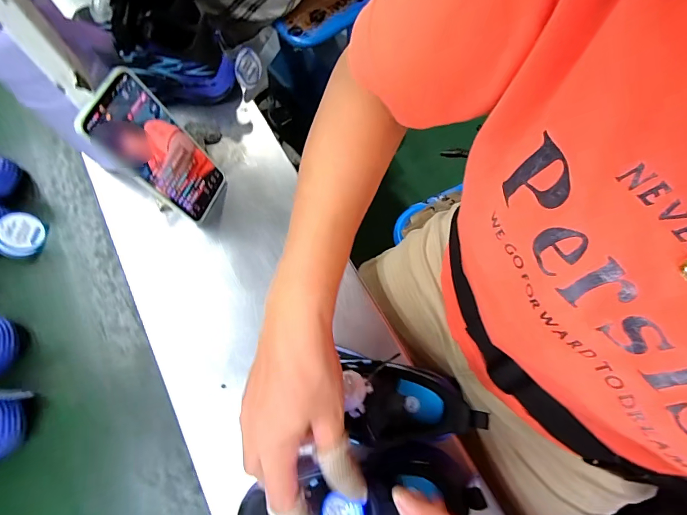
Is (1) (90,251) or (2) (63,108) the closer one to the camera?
(2) (63,108)

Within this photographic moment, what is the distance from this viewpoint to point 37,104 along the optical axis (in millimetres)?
373

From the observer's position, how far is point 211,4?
75.8 centimetres

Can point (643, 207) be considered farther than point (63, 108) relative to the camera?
No

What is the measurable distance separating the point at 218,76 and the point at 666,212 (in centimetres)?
50.3

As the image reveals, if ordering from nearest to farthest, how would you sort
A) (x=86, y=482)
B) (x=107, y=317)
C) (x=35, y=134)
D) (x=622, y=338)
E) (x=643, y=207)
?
(x=643, y=207)
(x=622, y=338)
(x=86, y=482)
(x=107, y=317)
(x=35, y=134)

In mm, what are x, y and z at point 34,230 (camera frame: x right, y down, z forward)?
(-391, -34, 469)

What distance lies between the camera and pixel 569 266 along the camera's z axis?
187mm

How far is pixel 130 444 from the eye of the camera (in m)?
0.384

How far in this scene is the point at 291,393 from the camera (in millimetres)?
211

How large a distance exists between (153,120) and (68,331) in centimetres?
26.8

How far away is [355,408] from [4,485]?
40.1 cm

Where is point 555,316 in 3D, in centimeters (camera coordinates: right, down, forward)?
(11.9, 3.3, 20.4)

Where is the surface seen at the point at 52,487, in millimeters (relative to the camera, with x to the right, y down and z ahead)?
(-298, 236, 371)

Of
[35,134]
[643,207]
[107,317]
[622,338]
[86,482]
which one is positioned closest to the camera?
[643,207]

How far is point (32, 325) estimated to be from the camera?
435 millimetres

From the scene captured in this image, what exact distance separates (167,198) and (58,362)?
0.755 feet

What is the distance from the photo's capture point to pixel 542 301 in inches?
8.11

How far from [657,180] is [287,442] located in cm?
22.7

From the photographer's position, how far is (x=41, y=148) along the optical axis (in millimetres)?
526

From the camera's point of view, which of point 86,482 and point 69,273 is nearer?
point 86,482

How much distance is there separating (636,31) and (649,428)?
0.615 feet

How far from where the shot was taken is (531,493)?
372mm
